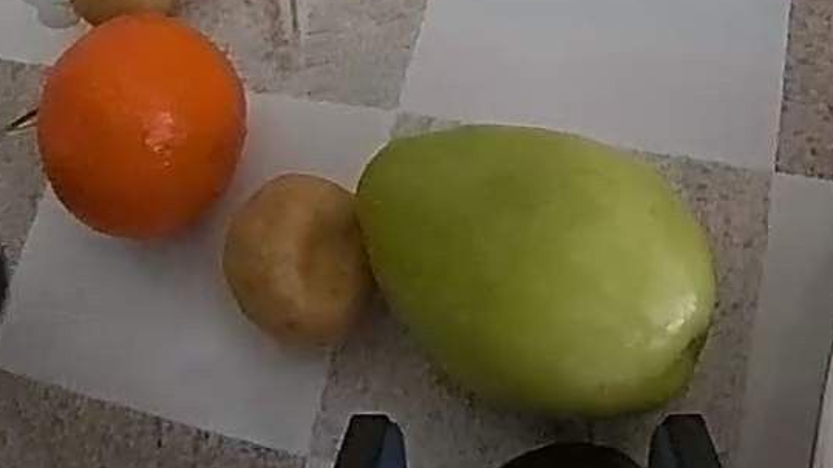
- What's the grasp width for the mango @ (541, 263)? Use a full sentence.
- The estimated width of the mango @ (541, 263) is 4.8 cm.
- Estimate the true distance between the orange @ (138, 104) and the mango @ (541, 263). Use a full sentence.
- The distance separating the orange @ (138, 104) and the mango @ (541, 263) is roughly 6.7 cm.
